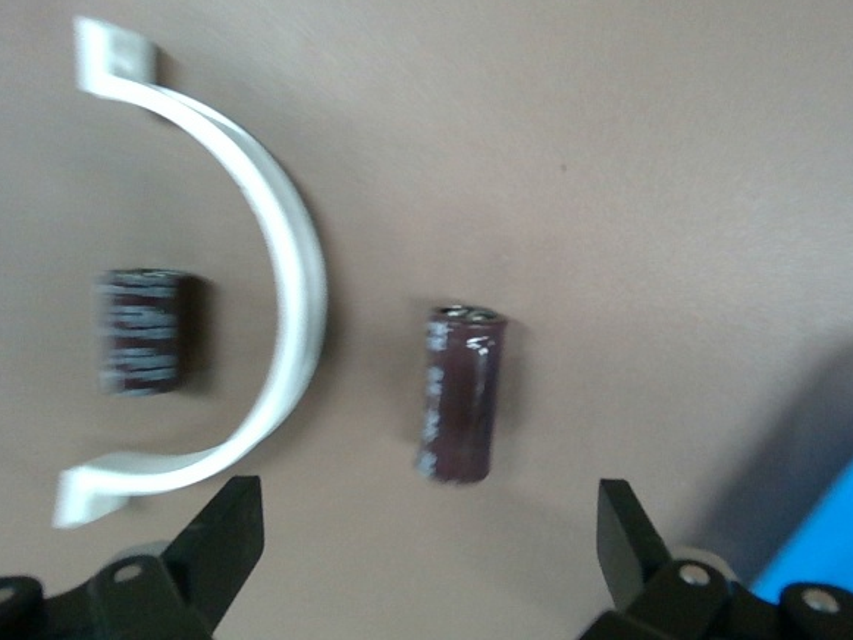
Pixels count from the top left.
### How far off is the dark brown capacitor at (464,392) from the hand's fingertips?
approx. 4.8 centimetres

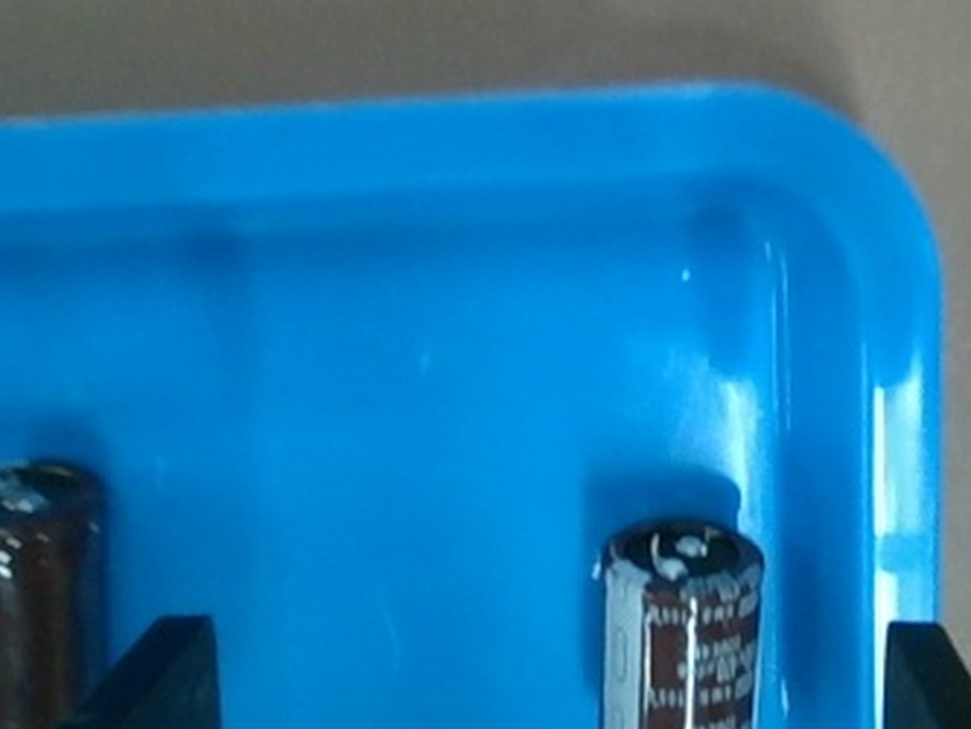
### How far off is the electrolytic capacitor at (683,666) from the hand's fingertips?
approx. 3.8 centimetres

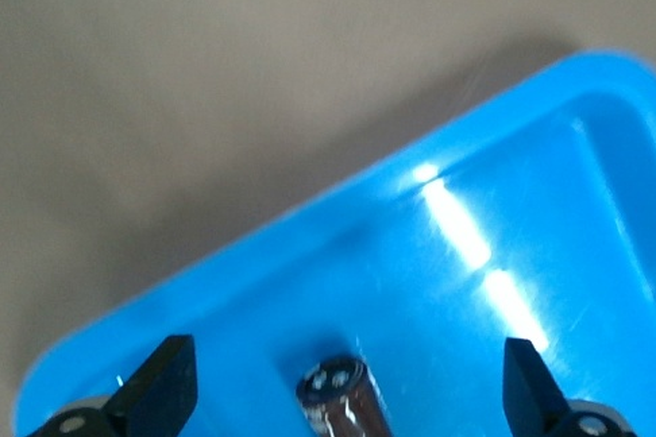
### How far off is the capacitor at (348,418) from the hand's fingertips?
approx. 3.8 centimetres

